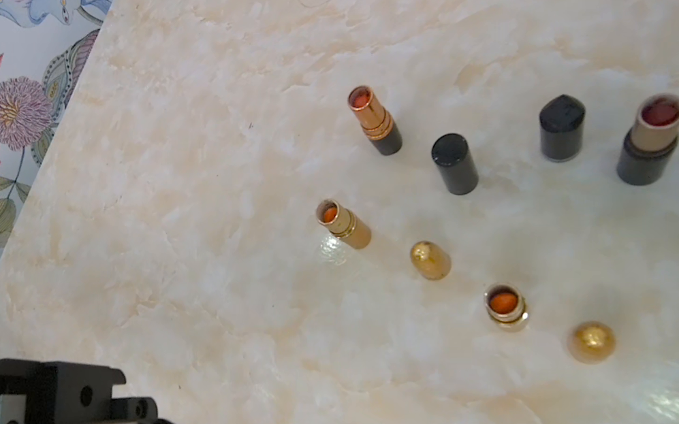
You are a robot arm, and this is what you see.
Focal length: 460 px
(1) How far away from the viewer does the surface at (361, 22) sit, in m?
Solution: Somewhere near 0.402 metres.
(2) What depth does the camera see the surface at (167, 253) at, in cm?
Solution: It's roughly 41.1 centimetres from the lens.
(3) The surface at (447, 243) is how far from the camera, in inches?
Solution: Close to 12.6 inches.
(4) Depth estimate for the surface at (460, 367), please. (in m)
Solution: I'd estimate 0.294 metres.
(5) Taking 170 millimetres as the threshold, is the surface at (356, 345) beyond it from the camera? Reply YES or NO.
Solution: YES
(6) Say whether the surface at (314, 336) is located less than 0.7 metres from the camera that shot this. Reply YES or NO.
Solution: YES
